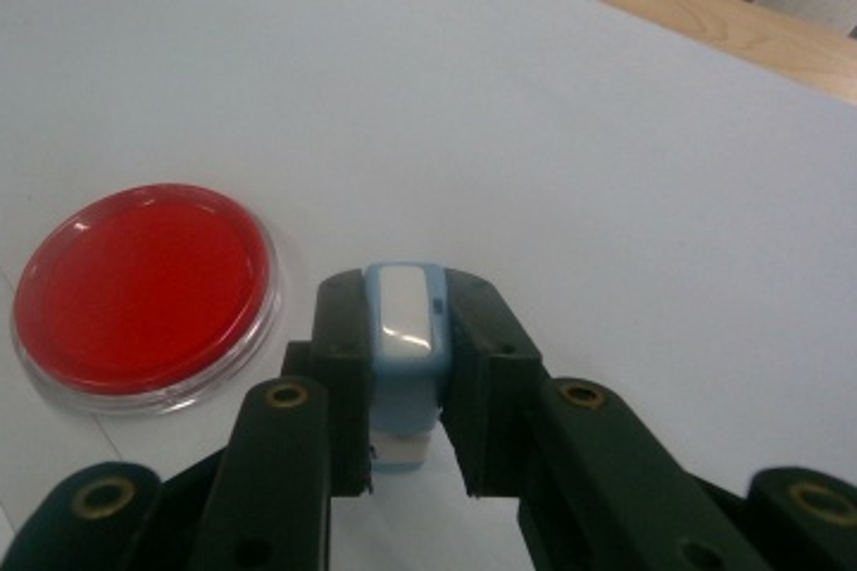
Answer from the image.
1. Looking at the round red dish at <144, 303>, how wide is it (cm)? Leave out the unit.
7.8
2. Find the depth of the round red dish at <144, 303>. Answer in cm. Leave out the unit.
15.4
